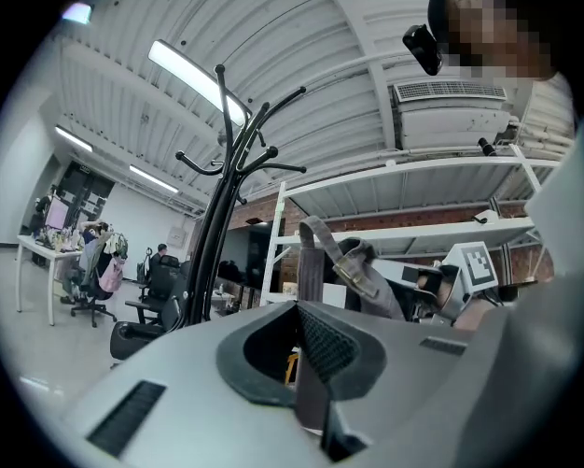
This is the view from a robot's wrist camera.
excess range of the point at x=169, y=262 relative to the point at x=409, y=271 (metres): 1.73
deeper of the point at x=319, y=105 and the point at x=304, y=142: point at x=304, y=142
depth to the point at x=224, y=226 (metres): 0.27
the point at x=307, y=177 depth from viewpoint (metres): 1.99
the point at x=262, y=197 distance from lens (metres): 2.52
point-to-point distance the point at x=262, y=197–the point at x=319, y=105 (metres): 1.73
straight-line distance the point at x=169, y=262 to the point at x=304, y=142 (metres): 2.81
